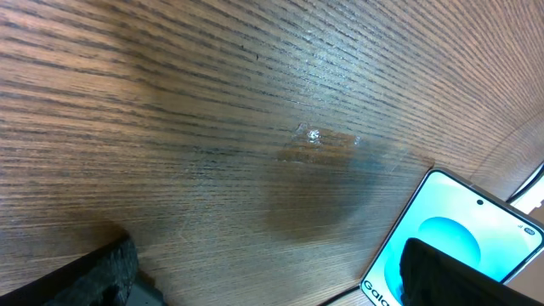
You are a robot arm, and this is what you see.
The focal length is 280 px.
In the pointing direction, the distance still to close between the jaws and the phone at <461, 220> is 68 mm.
The lateral move that lines the hand up with the phone at <461, 220> is 122 mm to the right.
